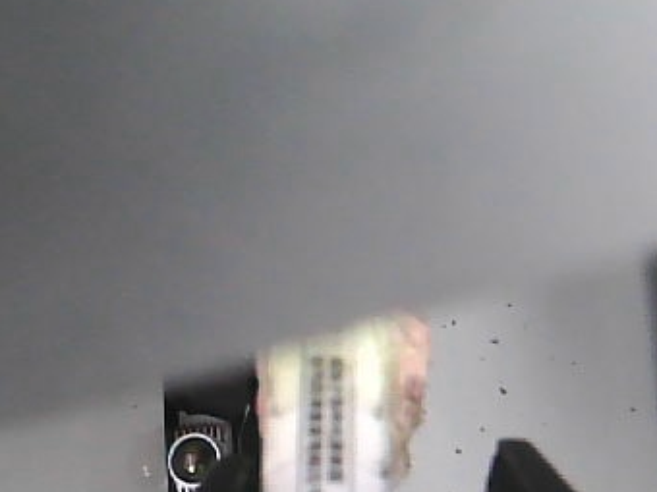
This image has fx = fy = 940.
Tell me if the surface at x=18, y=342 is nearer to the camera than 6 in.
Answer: yes
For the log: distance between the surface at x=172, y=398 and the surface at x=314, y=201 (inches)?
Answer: around 35.4 in
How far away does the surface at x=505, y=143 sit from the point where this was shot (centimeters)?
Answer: around 6.3 cm
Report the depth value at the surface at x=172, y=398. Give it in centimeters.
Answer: around 93.8 cm
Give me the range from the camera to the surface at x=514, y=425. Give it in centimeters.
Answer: around 105.7 cm
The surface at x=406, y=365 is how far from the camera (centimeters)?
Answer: around 11.7 cm
